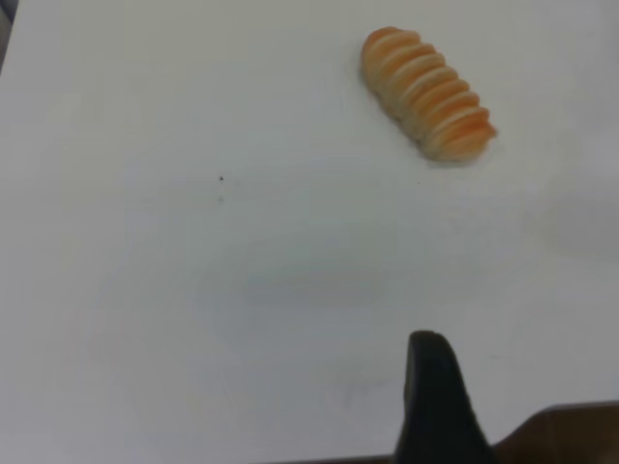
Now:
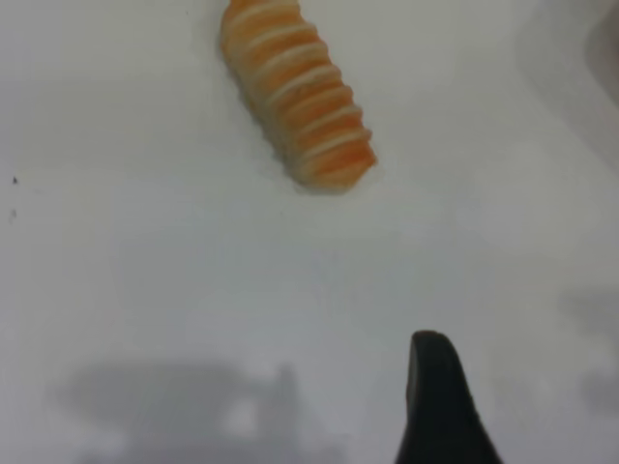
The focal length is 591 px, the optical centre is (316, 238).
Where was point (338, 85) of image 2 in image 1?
[456, 78]
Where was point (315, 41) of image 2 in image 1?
[434, 53]
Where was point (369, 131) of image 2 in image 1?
[487, 110]
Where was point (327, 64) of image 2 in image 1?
[445, 66]
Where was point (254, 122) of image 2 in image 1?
[392, 125]
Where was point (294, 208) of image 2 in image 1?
[431, 179]
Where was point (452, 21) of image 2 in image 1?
[539, 38]
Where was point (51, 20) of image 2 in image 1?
[243, 83]
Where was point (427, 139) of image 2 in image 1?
[534, 120]
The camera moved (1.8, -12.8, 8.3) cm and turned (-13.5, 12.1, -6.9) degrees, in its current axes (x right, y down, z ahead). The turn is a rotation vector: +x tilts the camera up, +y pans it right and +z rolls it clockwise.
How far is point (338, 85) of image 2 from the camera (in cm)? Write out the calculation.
Match in image 1: (456, 78)
Lens distortion: small
Corrected for the turn = (456, 78) rotated by (13.5, -12.1, 6.9) degrees = (363, -64)
Parallax in y = -64 - 85 = -149 px
Pixels from centre = -64 - 238 = -302 px
Depth = (focal length * move down - pixels from centre * move ahead) / parallax = (591 * (-12.8) - (-302) * 8.3) / (-149) = (-7564.8 - (-2506.6)) / (-149) = -5058.2 / (-149) = 33.9 cm
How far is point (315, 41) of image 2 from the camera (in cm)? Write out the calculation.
Match in image 1: (434, 53)
Lens distortion: small
Corrected for the turn = (434, 53) rotated by (13.5, -12.1, 6.9) degrees = (345, -98)
Parallax in y = -98 - 41 = -139 px
Pixels from centre = -98 - 238 = -336 px
Depth = (focal length * move down - pixels from centre * move ahead) / parallax = (591 * (-12.8) - (-336) * 8.3) / (-139) = (-7564.8 - (-2788.8)) / (-139) = -4776 / (-139) = 34.4 cm
